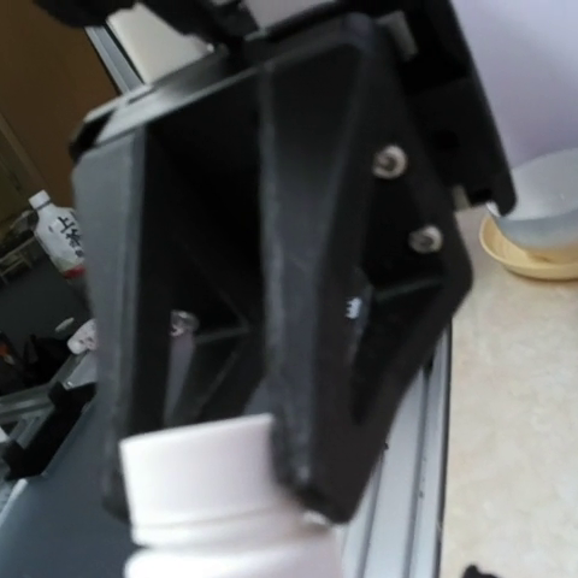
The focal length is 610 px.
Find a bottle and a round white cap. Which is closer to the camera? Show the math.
Bottle: pixel (58, 229), depth ≈ 88.1 cm
Round white cap: pixel (207, 472), depth ≈ 7.9 cm
Comparison: 7.9 < 88.1
Answer: round white cap
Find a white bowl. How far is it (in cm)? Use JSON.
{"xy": [568, 189], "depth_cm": 50.7}
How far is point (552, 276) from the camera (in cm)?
48.0
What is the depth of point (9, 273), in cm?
343.9
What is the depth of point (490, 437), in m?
0.388
